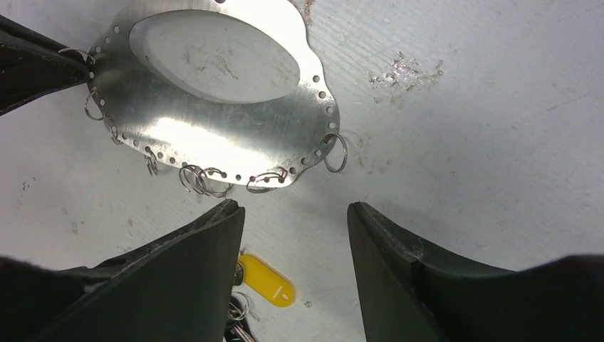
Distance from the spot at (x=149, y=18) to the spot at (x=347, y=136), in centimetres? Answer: About 15.4 centimetres.
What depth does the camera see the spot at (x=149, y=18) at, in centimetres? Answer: It's roughly 20.4 centimetres from the lens.
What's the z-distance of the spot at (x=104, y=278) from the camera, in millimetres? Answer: That's 49 millimetres.
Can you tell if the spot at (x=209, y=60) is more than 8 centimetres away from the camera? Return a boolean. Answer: true
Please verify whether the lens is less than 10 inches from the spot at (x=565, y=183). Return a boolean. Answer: true
